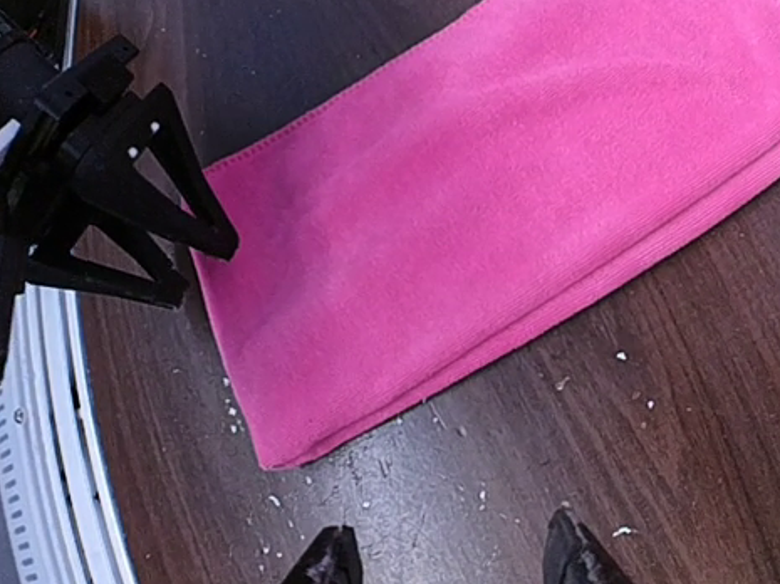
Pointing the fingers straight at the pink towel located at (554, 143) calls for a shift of four centimetres right and three centimetres up.
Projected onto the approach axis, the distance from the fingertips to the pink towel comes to seventeen centimetres.
